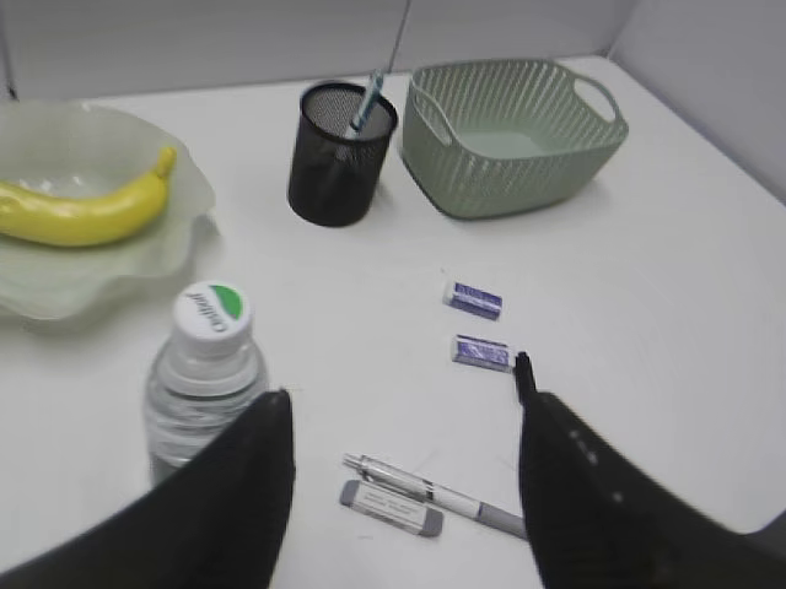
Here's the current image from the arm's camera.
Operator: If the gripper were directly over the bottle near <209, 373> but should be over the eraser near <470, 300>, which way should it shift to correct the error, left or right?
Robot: right
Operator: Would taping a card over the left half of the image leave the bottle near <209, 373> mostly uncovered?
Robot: no
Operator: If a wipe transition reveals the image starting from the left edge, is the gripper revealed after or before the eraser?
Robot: before
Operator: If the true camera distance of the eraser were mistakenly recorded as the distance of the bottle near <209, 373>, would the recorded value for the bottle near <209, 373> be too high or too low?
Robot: too high
